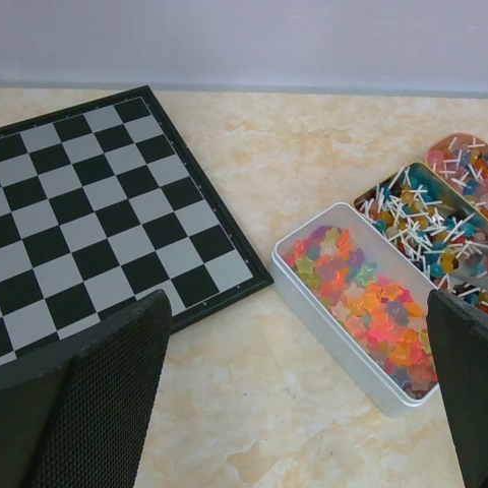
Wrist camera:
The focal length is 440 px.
Are my fingertips within 0.2 metres of the black-and-white chessboard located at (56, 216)? (Y/N) -> N
